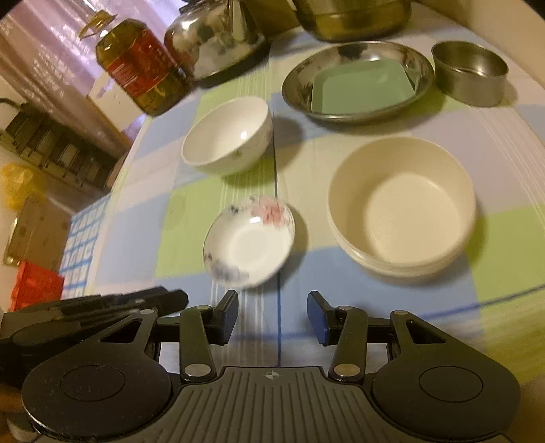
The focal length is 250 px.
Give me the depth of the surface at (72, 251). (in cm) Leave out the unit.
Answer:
114.3
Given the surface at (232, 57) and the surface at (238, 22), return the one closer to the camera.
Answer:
surface at (238, 22)
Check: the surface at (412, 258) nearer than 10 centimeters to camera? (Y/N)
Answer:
N
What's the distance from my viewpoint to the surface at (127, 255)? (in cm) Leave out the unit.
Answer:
36.3
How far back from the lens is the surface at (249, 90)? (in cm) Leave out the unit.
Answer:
44.1
